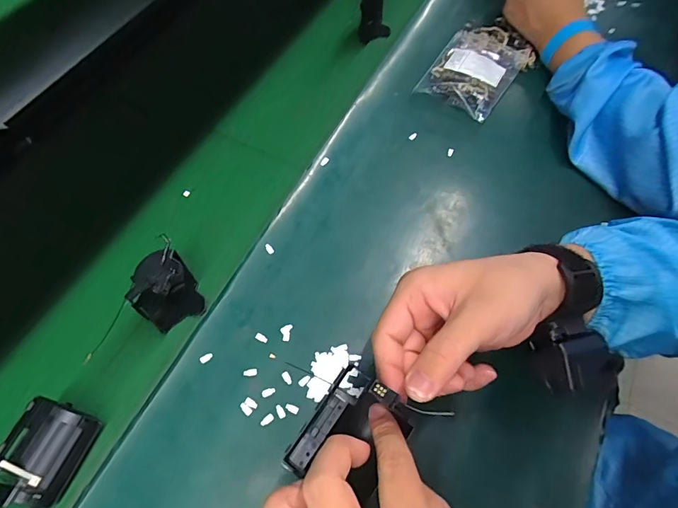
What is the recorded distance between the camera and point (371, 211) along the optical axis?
441mm

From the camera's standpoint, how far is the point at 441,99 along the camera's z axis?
50.1cm

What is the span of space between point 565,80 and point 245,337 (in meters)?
0.447

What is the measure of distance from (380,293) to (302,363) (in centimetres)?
9.6

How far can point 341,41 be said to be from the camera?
59.3cm

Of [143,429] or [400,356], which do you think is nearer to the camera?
[400,356]

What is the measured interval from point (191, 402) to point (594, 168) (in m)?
0.458

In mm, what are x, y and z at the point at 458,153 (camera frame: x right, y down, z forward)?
(135, -113, 476)

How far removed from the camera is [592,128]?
0.444 metres

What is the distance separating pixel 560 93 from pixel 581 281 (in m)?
0.305

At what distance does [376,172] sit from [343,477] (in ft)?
1.061

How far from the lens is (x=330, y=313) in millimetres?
387

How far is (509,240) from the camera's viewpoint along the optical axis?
431mm

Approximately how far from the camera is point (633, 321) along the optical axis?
0.310 metres

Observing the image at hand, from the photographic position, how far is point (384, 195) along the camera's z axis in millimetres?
454

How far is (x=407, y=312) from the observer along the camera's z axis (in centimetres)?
27.7

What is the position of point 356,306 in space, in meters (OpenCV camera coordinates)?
(0.016, 0.048, 0.390)

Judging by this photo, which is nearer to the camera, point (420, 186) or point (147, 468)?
point (147, 468)

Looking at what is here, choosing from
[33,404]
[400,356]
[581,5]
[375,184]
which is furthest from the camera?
[581,5]

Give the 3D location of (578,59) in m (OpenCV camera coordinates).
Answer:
(0.262, -0.212, 0.462)

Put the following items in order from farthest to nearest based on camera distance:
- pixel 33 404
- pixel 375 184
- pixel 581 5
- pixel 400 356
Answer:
pixel 581 5, pixel 375 184, pixel 33 404, pixel 400 356

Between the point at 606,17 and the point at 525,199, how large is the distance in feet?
1.066

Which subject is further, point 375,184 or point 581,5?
point 581,5
